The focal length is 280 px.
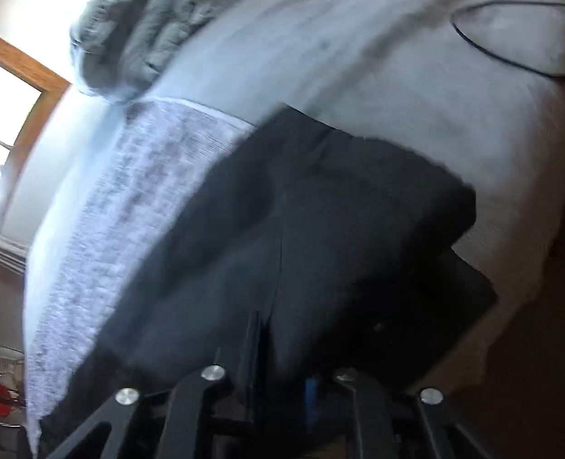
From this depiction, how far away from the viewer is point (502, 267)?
0.116 meters

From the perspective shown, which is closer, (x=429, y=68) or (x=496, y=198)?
(x=496, y=198)

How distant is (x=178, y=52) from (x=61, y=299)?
783 mm

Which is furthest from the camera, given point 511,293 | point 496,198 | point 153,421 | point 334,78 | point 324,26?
point 324,26

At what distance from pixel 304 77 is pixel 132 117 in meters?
0.577

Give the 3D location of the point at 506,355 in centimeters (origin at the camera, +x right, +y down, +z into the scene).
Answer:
(11.4, 6.0, 9.6)

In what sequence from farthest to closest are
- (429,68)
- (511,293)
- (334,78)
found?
(334,78)
(429,68)
(511,293)

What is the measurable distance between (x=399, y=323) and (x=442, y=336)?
0.080ft

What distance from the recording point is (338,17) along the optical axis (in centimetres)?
28.8

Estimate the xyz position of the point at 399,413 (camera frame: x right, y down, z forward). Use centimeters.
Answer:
(3.4, 5.2, 6.2)

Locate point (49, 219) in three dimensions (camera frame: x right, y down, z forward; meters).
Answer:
(-1.288, -0.093, 1.154)

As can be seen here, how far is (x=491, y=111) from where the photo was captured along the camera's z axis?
0.472ft

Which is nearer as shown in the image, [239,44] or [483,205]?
[483,205]

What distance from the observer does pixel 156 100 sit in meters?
0.558

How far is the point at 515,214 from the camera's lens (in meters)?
0.120

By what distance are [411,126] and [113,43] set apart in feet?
3.179

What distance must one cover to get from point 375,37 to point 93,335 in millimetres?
525

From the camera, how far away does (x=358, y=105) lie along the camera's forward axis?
209 mm

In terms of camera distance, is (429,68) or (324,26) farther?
(324,26)

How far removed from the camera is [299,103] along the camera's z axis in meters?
0.247

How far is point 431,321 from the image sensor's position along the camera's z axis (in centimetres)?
11.6

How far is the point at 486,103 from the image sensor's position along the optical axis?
0.148m

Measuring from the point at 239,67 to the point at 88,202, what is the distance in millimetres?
611
